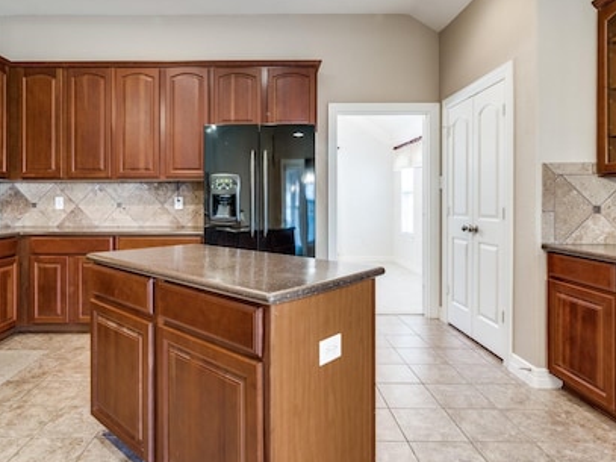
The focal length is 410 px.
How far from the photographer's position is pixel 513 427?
2.37 meters

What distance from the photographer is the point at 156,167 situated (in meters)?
3.83

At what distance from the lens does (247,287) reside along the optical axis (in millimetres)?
1252

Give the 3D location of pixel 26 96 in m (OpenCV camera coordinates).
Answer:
(-2.68, -1.28, 3.61)

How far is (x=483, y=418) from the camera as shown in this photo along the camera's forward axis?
246 cm

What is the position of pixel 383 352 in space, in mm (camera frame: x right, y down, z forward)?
(587, 971, 3474)

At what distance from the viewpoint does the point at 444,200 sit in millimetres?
4270

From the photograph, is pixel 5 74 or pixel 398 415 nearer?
pixel 398 415

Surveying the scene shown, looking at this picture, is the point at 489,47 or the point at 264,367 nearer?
the point at 264,367

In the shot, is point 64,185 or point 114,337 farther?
point 64,185

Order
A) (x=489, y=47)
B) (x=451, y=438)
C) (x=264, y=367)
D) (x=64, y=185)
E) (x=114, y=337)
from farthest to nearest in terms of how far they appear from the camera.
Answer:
(x=64, y=185), (x=489, y=47), (x=451, y=438), (x=114, y=337), (x=264, y=367)

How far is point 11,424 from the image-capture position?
6.97ft

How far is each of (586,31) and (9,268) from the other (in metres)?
4.68

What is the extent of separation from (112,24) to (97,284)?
3.33 meters

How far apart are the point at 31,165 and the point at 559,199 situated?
14.2ft

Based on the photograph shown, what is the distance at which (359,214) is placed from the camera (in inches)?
335

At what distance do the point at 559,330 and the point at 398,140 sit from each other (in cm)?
591

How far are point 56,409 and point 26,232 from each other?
1.89 meters

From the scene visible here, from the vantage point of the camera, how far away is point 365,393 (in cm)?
164

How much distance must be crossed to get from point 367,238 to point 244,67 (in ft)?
17.5

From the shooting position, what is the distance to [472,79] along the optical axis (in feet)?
12.1

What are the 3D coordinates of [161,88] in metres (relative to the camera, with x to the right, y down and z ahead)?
(-1.42, -1.36, 3.78)

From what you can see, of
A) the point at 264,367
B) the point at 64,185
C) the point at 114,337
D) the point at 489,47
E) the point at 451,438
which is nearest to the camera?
the point at 264,367
